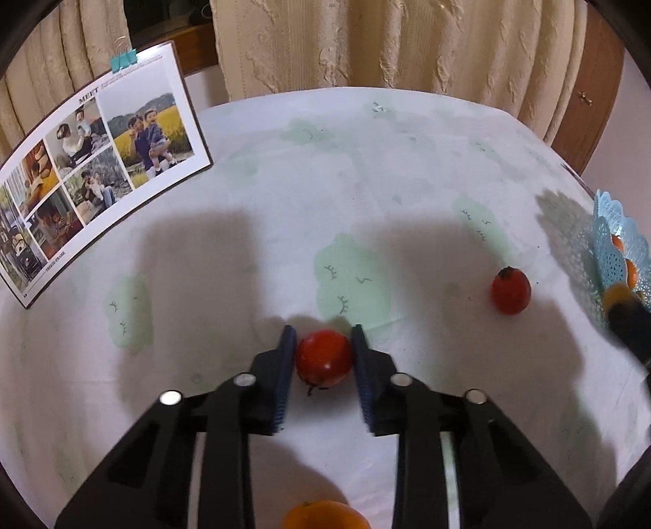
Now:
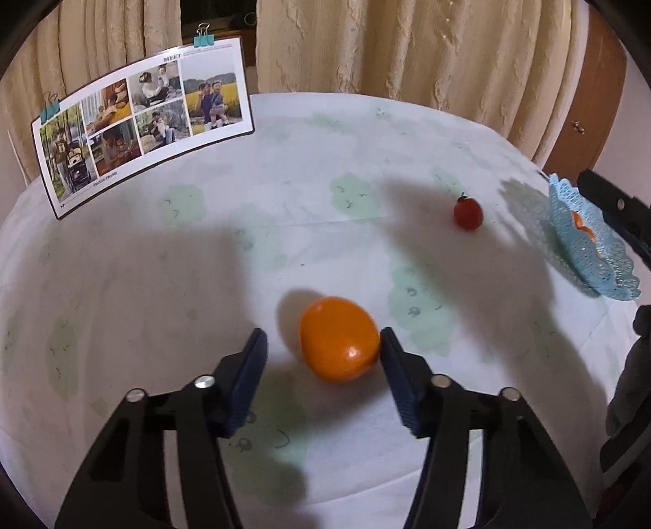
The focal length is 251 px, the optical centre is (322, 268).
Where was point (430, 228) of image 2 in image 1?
[460, 328]
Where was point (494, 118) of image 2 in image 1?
[502, 95]
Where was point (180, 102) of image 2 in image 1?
[109, 151]
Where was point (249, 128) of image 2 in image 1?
[205, 162]
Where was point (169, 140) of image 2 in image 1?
[109, 202]
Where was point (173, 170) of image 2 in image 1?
[118, 245]
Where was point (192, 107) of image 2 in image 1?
[125, 153]
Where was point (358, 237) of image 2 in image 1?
hidden
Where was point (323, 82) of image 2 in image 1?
[305, 70]
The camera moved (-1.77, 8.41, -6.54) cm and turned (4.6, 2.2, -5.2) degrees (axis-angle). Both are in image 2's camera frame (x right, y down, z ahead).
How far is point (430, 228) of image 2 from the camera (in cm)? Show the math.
Same point in image 1: (460, 328)
Lens distortion: too large to triangulate
Depth ≈ 19.1 cm
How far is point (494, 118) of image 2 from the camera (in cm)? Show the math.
Same point in image 1: (502, 95)
Lens distortion: too large to triangulate
Depth ≈ 62.3 cm
